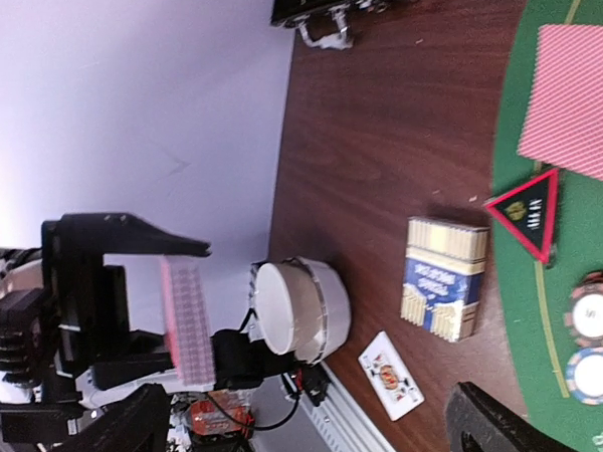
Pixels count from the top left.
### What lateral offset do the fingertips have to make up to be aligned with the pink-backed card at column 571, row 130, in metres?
0.160 m to the right

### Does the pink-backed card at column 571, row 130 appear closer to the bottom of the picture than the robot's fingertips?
no

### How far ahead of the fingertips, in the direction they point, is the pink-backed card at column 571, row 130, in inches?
4.1 in

